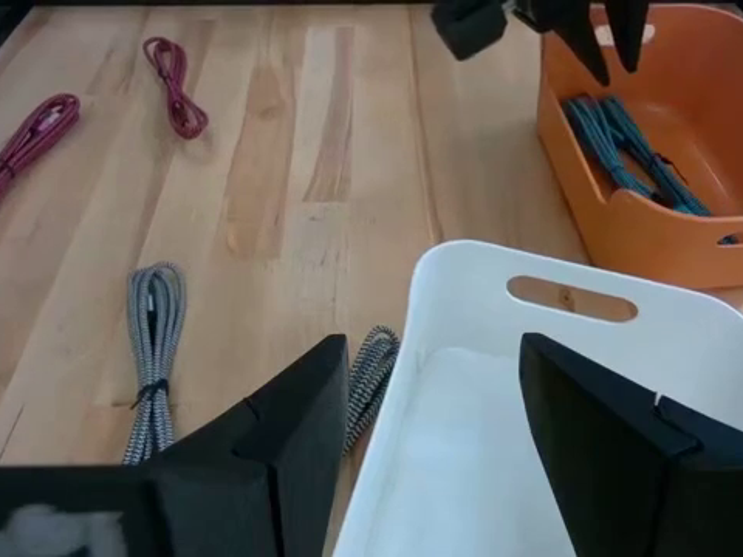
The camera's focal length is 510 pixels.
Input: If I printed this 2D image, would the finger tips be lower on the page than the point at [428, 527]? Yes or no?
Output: No.
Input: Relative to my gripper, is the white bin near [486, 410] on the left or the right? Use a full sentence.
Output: To grasp the white bin near [486, 410], the jaws have to slide right.
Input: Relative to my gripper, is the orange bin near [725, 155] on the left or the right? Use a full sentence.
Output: To grasp the orange bin near [725, 155], the jaws have to slide right.
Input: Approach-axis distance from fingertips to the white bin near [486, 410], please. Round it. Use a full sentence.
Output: Depth-wise, along the approach, the white bin near [486, 410] lies in front of the fingers by 12 centimeters.
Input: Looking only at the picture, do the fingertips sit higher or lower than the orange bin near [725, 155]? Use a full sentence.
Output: The fingertips are lower in the picture.
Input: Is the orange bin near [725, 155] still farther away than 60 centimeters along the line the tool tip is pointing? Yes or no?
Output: No
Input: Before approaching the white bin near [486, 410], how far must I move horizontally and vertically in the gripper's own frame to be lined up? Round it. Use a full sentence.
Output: The alignment correction needed for the white bin near [486, 410] in the gripper's own frame is 3 centimeters to the right and 10 centimeters down.
